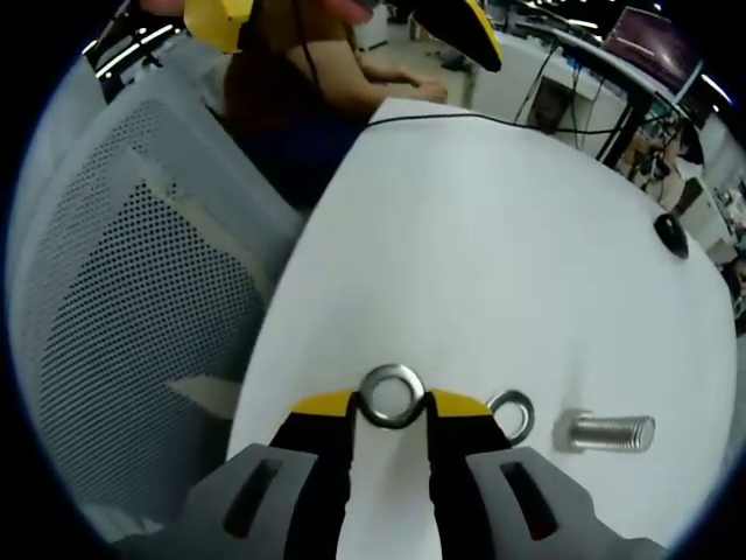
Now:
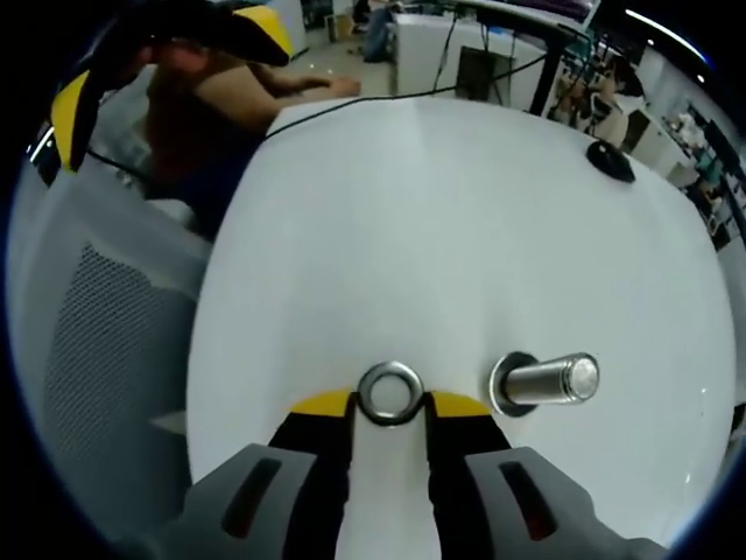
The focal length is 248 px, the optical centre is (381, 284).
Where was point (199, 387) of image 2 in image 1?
[259, 379]
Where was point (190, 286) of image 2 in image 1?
[263, 261]
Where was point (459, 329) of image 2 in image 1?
[543, 371]
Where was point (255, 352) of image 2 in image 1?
[343, 357]
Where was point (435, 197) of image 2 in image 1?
[538, 239]
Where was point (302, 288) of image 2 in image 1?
[408, 300]
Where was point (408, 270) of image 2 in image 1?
[511, 305]
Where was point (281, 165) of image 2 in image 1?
[386, 158]
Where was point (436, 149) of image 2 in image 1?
[538, 188]
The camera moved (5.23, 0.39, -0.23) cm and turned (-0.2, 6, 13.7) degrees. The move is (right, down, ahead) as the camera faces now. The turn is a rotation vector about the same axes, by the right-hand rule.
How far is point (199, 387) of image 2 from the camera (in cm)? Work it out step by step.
Same point in image 1: (259, 379)
Lens distortion: too large to triangulate
Depth ≈ 12.4 cm
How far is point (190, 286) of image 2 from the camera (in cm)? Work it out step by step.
Same point in image 1: (263, 261)
Lens distortion: too large to triangulate
Depth ≈ 16.1 cm
